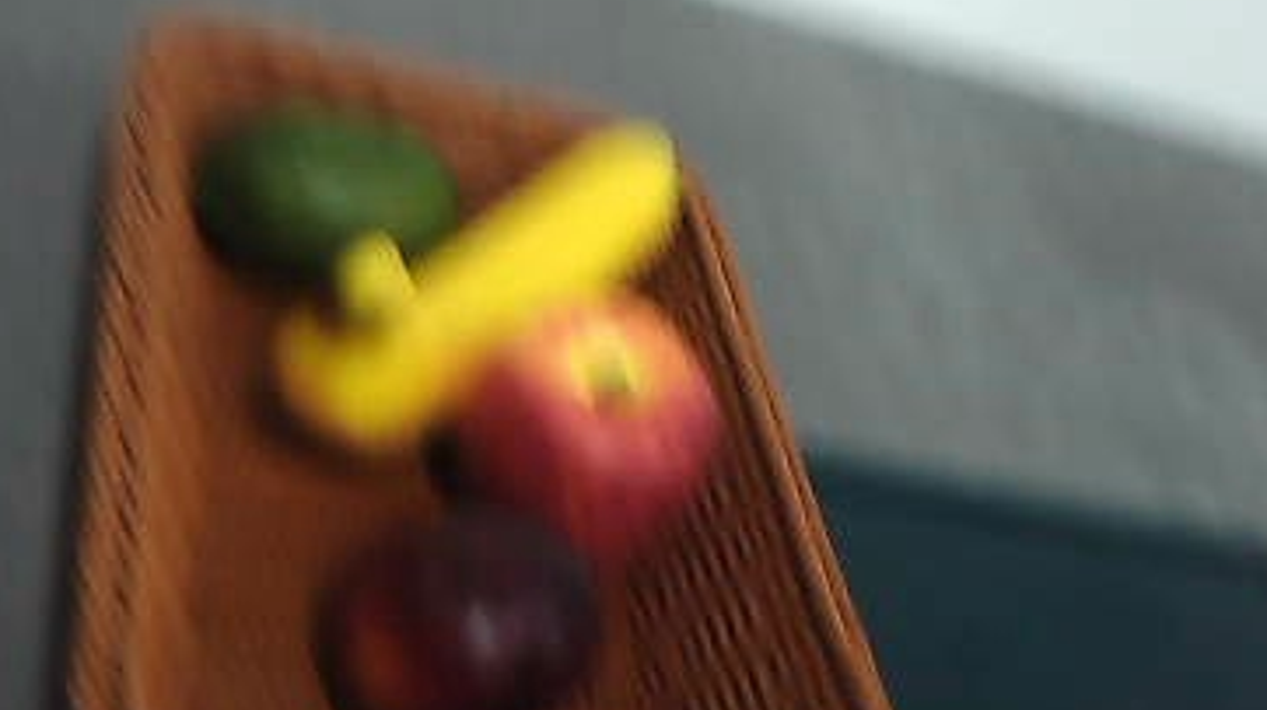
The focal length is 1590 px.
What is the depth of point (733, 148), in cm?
69.6
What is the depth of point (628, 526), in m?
0.42
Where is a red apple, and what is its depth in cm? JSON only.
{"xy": [593, 421], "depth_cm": 40.9}
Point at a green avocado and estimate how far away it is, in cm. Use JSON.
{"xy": [306, 176], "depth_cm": 46.6}
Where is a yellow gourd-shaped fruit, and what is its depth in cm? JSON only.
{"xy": [376, 368], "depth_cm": 39.8}
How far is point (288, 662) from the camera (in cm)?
39.9
